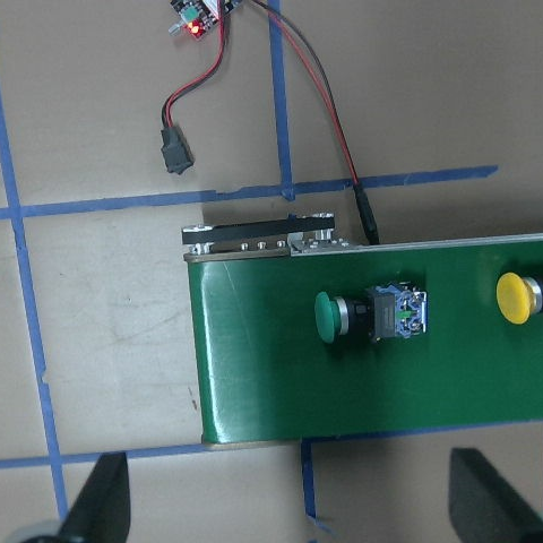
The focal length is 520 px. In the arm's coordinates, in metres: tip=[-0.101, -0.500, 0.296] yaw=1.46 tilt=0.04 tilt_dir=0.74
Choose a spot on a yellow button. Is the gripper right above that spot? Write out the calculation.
Yellow button: at (516, 299)
Going straight down, the gripper lands at: (253, 304)
Gap right in the image ≈ 0.193 m
Gap up in the image ≈ 0.003 m
Image right, in the arm's axes = (cos(yaw), sin(yaw)) = (cos(1.46), sin(1.46)) = (0.111, 0.994)
Image up, in the arm's axes = (-sin(yaw), cos(yaw)) = (-0.994, 0.111)
Move = gap right · image right + gap up · image up = 0.193 · (0.111, 0.994) + 0.003 · (-0.994, 0.111) = (0.018, 0.192) m
Target = tip + move = (-0.101, -0.500) + (0.018, 0.192) = (-0.083, -0.308) m
Distance to move = √(0.018² + 0.192²) = 0.193 m
Lined up (within 0.02 m)? 0.193 ≥ 0.02, so no
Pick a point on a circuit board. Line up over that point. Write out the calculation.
Circuit board: at (207, 19)
Going straight down, the gripper lands at: (253, 304)
Gap right in the image ≈ -0.031 m
Gap up in the image ≈ 0.226 m
Image right, in the arm's axes = (cos(yaw), sin(yaw)) = (cos(1.46), sin(1.46)) = (0.111, 0.994)
Image up, in the arm's axes = (-sin(yaw), cos(yaw)) = (-0.994, 0.111)
Move = gap right · image right + gap up · image up = -0.031 · (0.111, 0.994) + 0.226 · (-0.994, 0.111) = (-0.228, -0.006) m
Target = tip + move = (-0.101, -0.500) + (-0.228, -0.006) = (-0.329, -0.506) m
Distance to move = √((-0.228)² + (-0.006)²) = 0.228 m
Lined up to begin with (within 0.02 m)? 0.228 ≥ 0.02, so no
